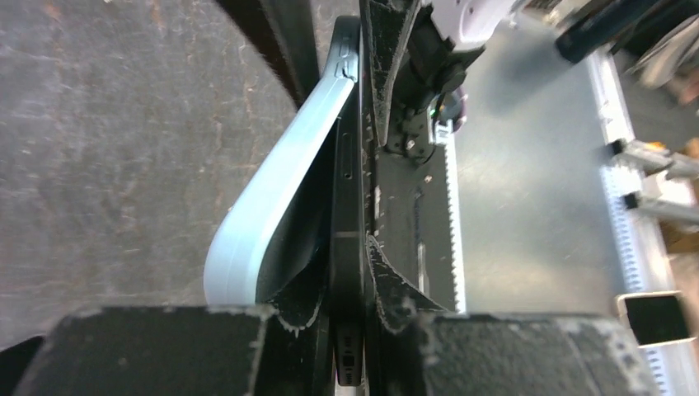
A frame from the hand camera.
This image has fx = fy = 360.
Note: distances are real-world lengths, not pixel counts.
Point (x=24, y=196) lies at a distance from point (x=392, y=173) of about 15in.
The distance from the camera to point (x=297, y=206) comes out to 4in.
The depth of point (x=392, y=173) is 19in.
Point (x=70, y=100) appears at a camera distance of 14in.
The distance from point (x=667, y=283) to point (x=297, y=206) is 31in.
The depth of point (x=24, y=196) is 13in.
